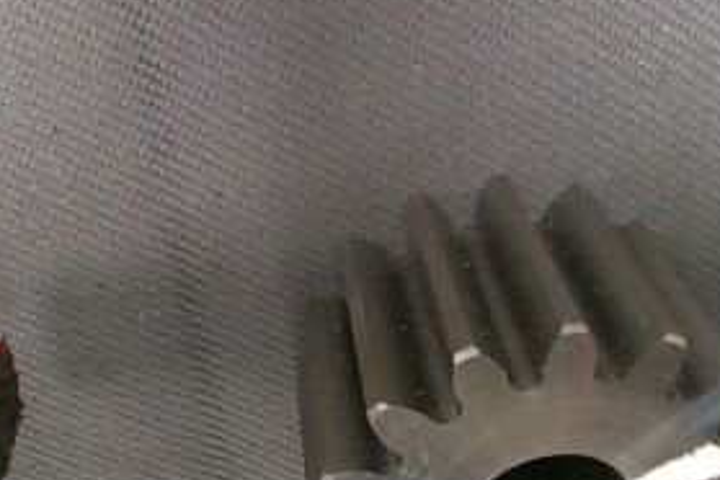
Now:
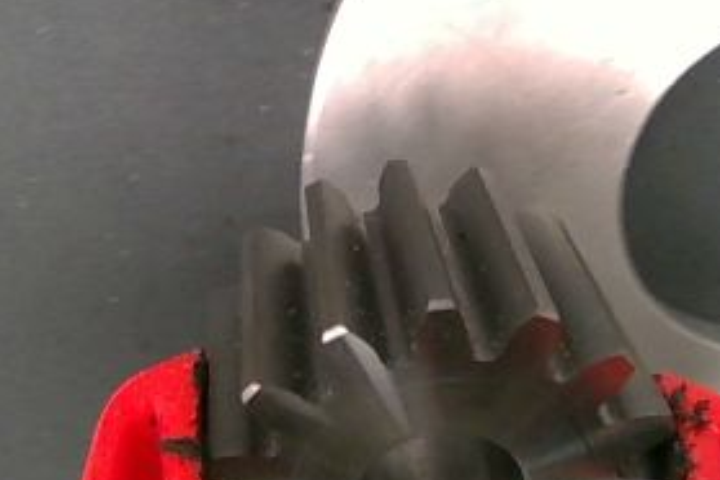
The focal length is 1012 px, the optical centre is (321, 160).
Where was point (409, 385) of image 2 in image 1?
moved
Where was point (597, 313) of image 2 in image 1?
on the gripper
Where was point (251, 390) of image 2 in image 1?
on the gripper
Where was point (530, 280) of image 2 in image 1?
on the gripper
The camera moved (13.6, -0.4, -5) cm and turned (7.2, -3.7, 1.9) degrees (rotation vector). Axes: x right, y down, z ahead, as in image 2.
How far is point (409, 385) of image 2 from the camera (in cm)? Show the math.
Same point in image 1: it moved, so can't triangulate
Estimated depth ≈ 8.2 cm
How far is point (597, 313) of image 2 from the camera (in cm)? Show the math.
Same point in image 1: it moves with the camera, so can't triangulate
Estimated depth ≈ 8.5 cm
